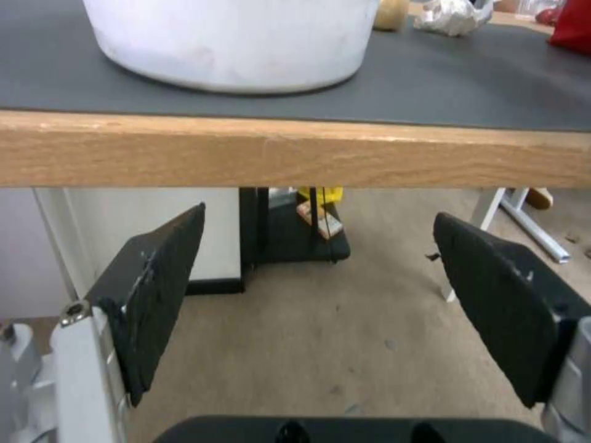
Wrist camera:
1. Compare the depth of the point at (34, 400) and the bowl seen at (234, 37); which is closer to the camera? Answer in a sentence.
Of the point at (34, 400) and the bowl seen at (234, 37), the shallower in depth is the point at (34, 400).
2. Compare the depth of the point at (548, 250) and the point at (35, 216); which is closer to the camera? Answer in a sentence.
Of the point at (548, 250) and the point at (35, 216), the shallower in depth is the point at (35, 216).
3. Compare the depth of the point at (531, 259) and the point at (240, 371); which is closer to the camera? Answer in a sentence.
Of the point at (531, 259) and the point at (240, 371), the shallower in depth is the point at (531, 259).
4. Compare the depth of the point at (574, 91) and the point at (527, 152); which is closer to the camera? Answer in a sentence.
Of the point at (574, 91) and the point at (527, 152), the shallower in depth is the point at (527, 152).
5. If you measured straight from the point at (574, 91) to the point at (531, 259) with a ruler, what would you get? Answer in a sentence.
Measured in 3D, the distance from the point at (574, 91) to the point at (531, 259) is 233mm.
6. Q: distance between the point at (240, 371) and the point at (34, 400)? Answer in a sentence.
Measured point to point, the point at (240, 371) and the point at (34, 400) are 868mm apart.
